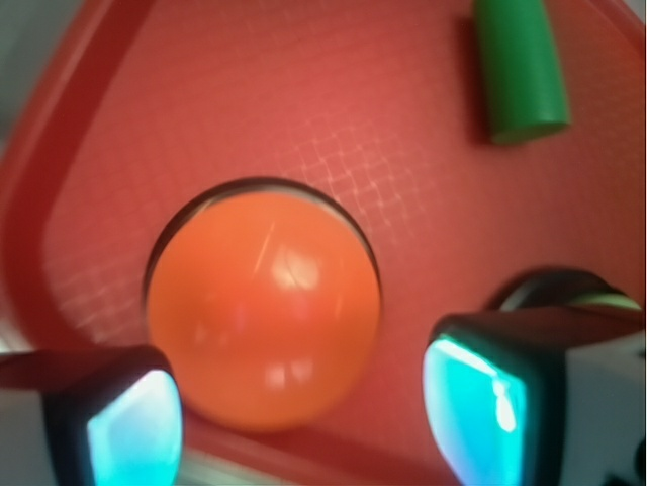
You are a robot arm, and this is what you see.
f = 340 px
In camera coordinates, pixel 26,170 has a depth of 4.3 inches.
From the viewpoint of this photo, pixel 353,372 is 3.9 inches away.
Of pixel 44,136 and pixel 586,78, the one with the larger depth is pixel 586,78.
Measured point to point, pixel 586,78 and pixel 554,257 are 3.7 inches apart.
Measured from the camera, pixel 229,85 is 5.1 inches away.
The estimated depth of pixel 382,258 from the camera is 5.4 inches.
